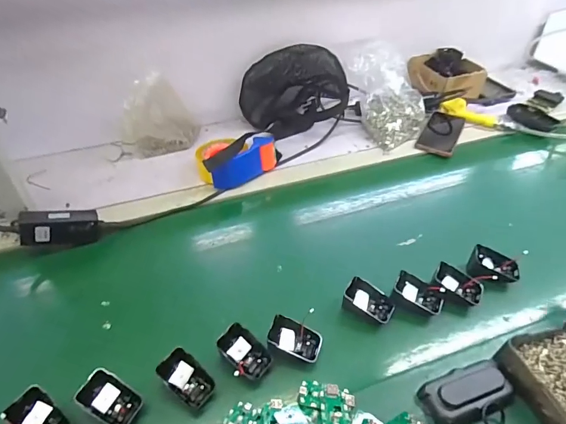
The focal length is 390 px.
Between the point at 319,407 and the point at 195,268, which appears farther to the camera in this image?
the point at 195,268

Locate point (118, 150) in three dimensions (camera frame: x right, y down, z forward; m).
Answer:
(-0.376, -0.141, 0.855)

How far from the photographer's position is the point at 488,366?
18.94 inches

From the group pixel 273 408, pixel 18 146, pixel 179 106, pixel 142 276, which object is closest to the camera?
pixel 273 408

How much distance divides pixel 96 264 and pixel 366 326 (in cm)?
47.2

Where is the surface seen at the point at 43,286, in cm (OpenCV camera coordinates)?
(-39.9, 12.4, 61.8)

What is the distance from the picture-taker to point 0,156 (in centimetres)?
55.7

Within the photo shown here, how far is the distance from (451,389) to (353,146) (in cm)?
54.7

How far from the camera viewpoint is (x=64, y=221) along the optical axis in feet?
2.013

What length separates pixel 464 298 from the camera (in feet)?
1.883

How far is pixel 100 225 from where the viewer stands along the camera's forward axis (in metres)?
0.636

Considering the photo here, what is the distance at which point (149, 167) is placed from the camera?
31.94 inches

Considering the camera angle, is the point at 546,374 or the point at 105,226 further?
the point at 105,226

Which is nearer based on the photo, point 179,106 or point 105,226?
point 105,226

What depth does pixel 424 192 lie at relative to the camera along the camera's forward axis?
0.770m

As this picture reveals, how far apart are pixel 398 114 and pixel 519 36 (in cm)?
56.1

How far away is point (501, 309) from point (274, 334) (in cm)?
35.0

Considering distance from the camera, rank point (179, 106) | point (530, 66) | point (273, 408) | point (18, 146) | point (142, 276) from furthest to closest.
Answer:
point (530, 66) → point (179, 106) → point (142, 276) → point (18, 146) → point (273, 408)

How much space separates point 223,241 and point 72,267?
0.264 m

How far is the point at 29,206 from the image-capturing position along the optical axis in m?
0.627

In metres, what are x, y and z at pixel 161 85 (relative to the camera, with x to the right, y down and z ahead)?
(-0.255, -0.266, 0.793)

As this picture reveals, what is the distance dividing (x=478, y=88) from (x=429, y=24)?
233 millimetres

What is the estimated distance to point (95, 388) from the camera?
43.9cm
